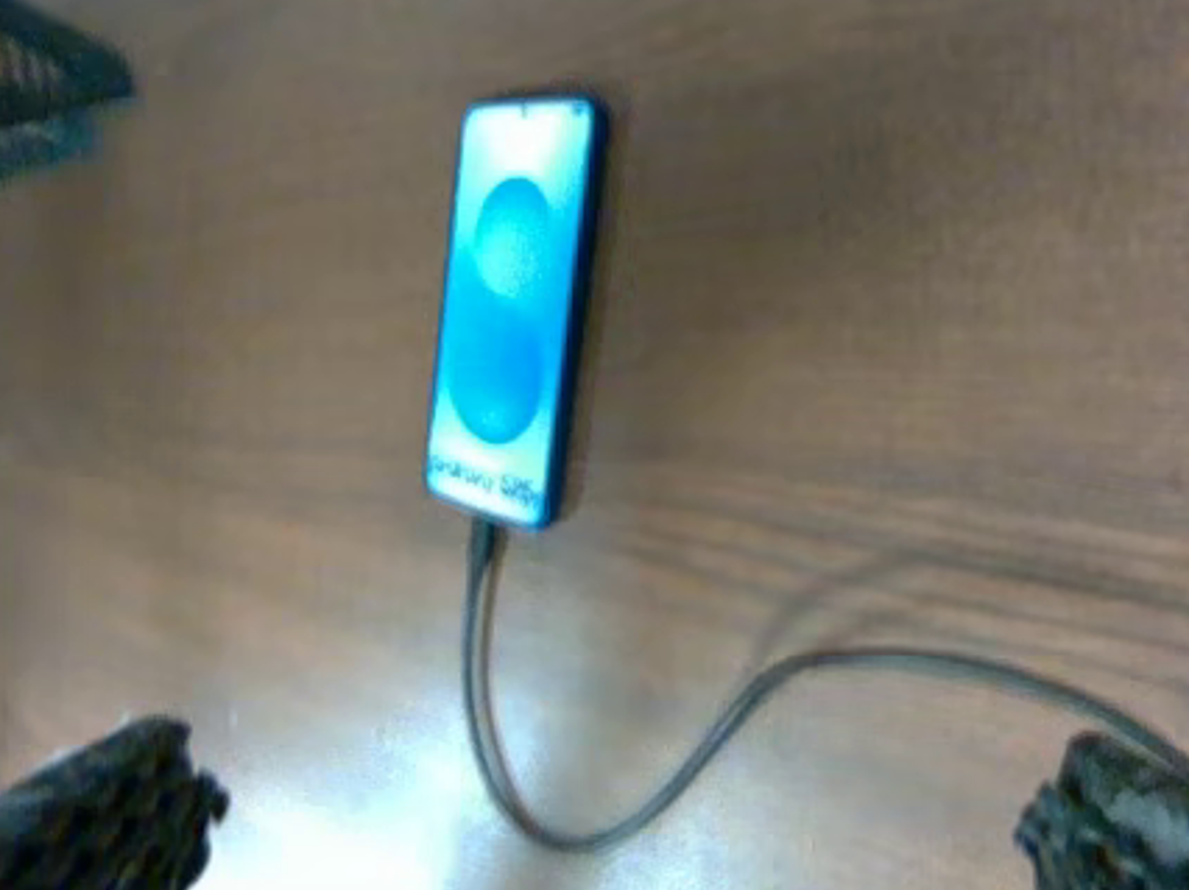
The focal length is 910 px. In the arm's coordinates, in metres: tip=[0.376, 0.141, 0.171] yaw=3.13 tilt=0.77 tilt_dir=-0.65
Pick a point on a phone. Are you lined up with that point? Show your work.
Phone: at (531, 138)
Going straight down, the gripper lands at: (1057, 577)
Gap right in the image: about -0.183 m
Gap up in the image: about 0.149 m
Image right, in the arm's axes = (cos(yaw), sin(yaw)) = (cos(3.13), sin(3.13)) = (-1.000, 0.012)
Image up, in the arm's axes = (-sin(yaw), cos(yaw)) = (-0.012, -1.000)
Move = gap right * image right + gap up * image up = -0.183 * (-1.000, 0.012) + 0.149 * (-0.012, -1.000) = (0.181, -0.151) m
Target = tip + move = (0.376, 0.141) + (0.181, -0.151) = (0.557, -0.010) m
Length of the move = sqrt(0.181^2 + (-0.151)^2) = 0.236 m
Lined up (within 0.02 m)? 0.236 >= 0.02, so no
